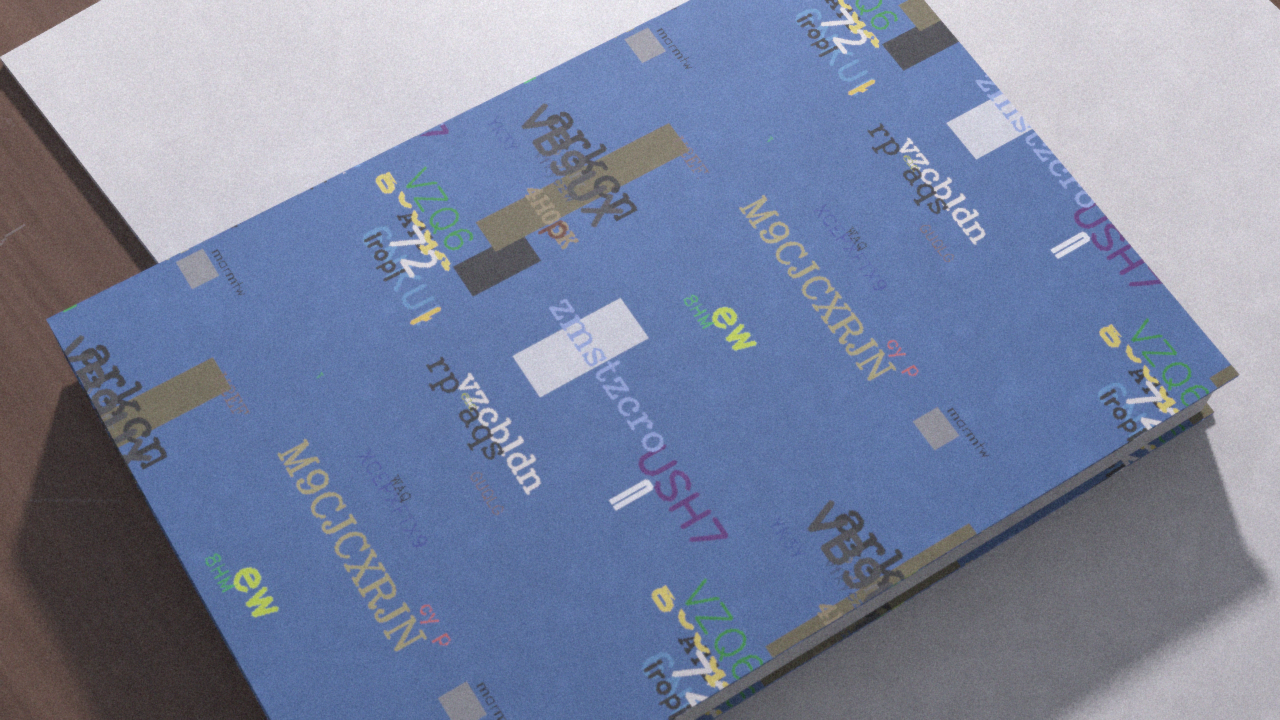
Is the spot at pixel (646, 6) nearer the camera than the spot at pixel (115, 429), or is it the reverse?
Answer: Should be the spot at pixel (115, 429).
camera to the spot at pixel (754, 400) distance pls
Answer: Its depth is about 14.0 inches.
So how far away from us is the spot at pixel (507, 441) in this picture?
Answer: Around 13.8 inches.
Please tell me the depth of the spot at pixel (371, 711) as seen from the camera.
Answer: It's about 12.9 inches away.
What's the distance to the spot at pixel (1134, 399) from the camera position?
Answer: It's about 14.1 inches away.
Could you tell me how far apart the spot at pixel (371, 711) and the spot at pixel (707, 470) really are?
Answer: I'd say 2.8 inches.
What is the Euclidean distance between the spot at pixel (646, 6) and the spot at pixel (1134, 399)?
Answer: 5.2 inches or so.
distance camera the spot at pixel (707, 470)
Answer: About 13.8 inches from the camera.
